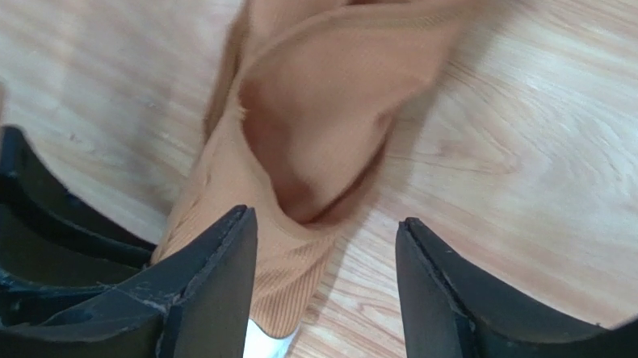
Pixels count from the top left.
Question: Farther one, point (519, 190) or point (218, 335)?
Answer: Point (519, 190)

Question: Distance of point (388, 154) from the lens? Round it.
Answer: ~9 inches

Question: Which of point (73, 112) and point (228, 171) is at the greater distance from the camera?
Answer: Point (73, 112)

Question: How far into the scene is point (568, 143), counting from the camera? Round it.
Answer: ~8 inches

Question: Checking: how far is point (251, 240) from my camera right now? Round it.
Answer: ~6 inches

